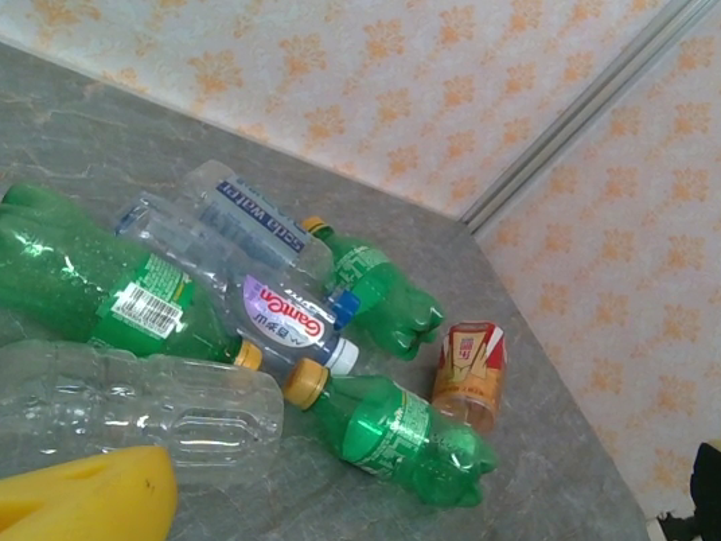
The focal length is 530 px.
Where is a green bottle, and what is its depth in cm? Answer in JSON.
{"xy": [380, 428], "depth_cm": 33.7}
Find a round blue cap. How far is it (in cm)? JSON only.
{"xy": [346, 302], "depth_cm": 42.3}
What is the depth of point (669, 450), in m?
0.670
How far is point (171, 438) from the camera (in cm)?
23.8
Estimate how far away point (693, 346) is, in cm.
67.3
